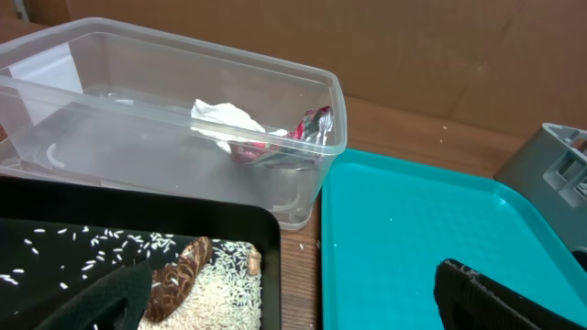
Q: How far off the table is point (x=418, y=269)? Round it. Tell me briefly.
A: It's 0.00 m up.
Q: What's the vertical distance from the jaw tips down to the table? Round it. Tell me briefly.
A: I'd estimate 0.15 m.
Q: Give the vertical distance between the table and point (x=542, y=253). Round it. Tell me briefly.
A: It's 0.00 m up.
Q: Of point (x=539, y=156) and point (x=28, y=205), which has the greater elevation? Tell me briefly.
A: Point (x=539, y=156) is higher.
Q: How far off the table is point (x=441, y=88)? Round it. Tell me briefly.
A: It's 0.06 m up.
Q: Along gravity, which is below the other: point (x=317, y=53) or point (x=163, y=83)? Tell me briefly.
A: Point (x=163, y=83) is lower.
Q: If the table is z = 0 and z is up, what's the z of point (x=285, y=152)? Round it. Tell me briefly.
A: Its height is 0.09 m.
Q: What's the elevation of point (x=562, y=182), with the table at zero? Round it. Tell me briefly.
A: It's 0.06 m up.
